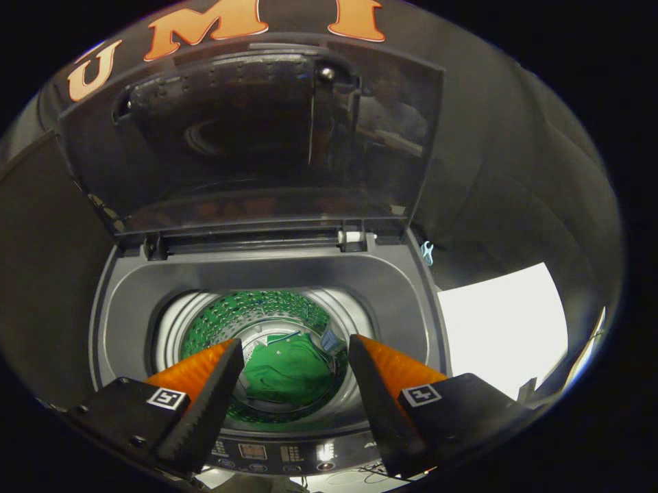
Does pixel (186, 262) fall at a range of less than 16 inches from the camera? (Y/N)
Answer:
Y
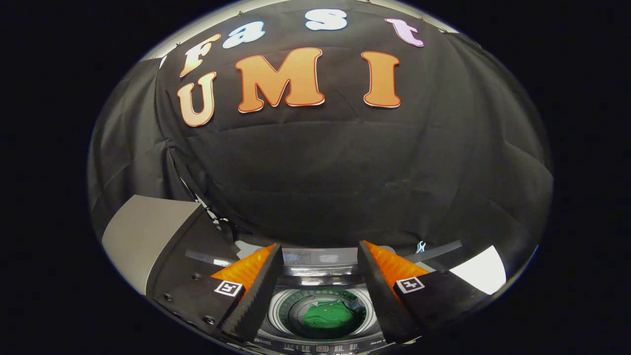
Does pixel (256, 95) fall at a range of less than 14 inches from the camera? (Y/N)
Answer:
N
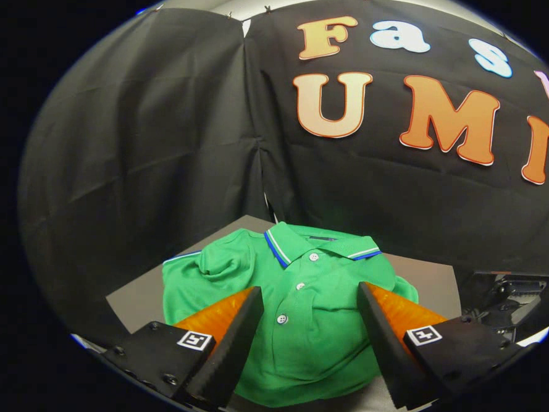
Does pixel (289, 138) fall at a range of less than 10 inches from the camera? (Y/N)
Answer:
N
